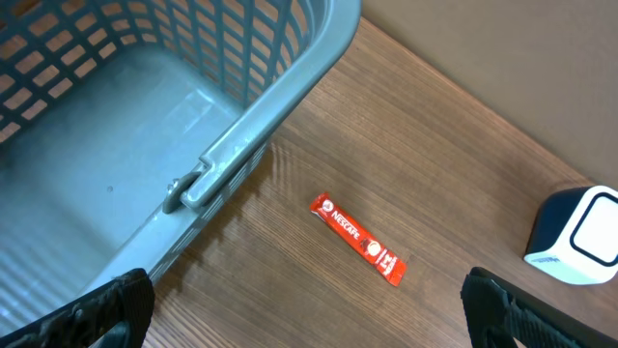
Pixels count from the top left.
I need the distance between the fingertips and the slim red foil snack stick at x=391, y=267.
around 0.353 meters
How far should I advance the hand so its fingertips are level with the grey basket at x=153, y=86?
around 0.342 meters
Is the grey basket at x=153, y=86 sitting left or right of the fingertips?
left
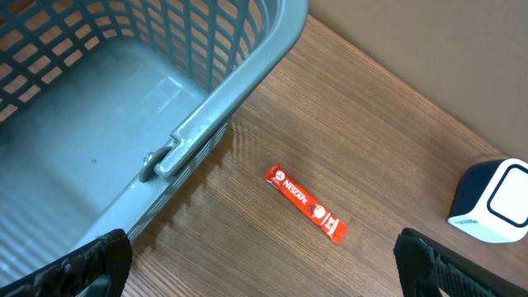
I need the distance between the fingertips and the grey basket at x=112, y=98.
around 0.400 meters
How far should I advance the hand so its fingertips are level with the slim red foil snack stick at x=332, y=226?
around 0.254 meters
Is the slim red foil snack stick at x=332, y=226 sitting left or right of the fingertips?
right
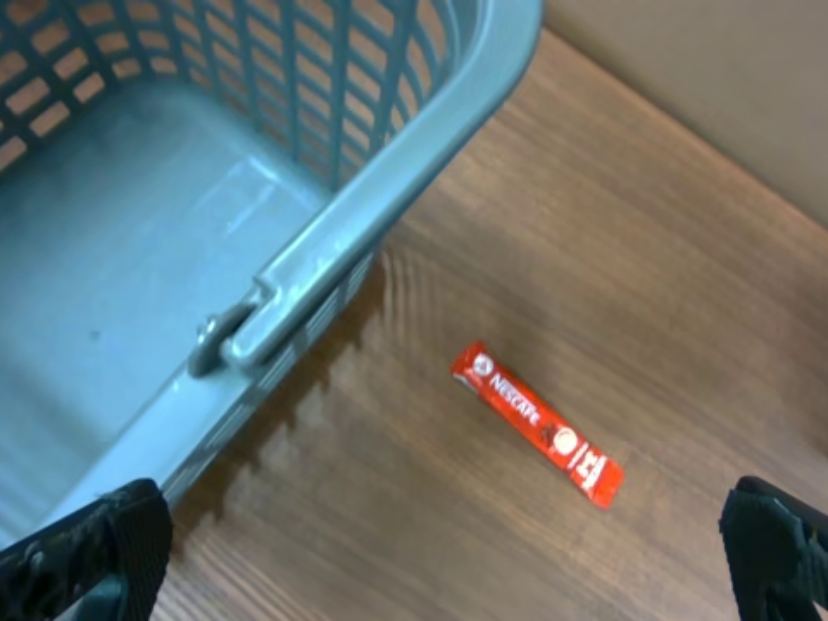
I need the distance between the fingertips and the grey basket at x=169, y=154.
around 0.397 meters
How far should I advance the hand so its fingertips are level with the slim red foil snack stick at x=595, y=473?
around 0.253 meters
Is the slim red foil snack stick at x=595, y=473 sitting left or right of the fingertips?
right
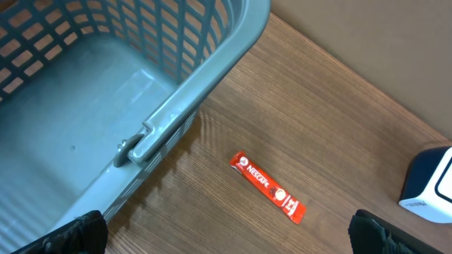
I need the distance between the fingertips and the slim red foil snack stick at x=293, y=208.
around 0.355 meters
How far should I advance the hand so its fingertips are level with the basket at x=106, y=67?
around 0.354 meters
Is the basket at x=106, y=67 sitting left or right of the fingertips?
left
